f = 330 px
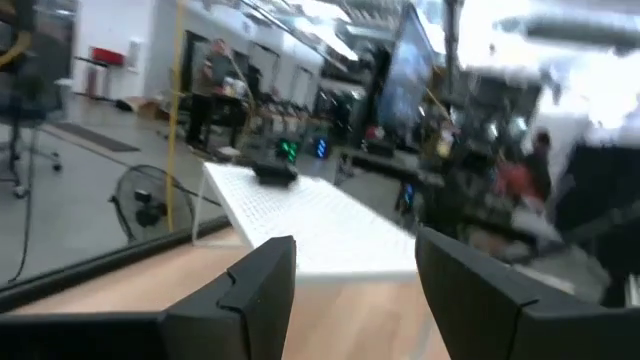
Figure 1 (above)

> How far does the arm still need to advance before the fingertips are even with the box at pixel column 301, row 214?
24.6 cm
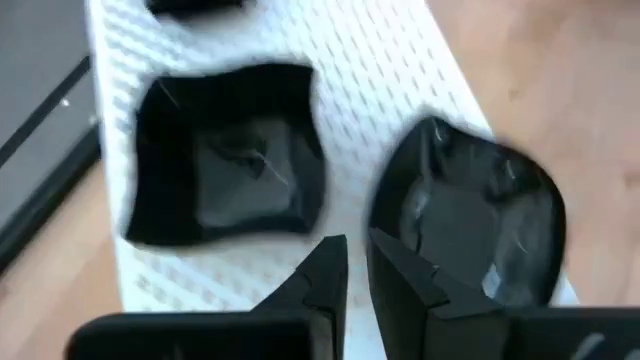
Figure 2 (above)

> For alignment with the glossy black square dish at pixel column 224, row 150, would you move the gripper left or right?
left
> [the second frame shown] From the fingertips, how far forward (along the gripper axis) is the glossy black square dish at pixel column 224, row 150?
7.5 cm
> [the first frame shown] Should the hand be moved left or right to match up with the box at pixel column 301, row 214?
left
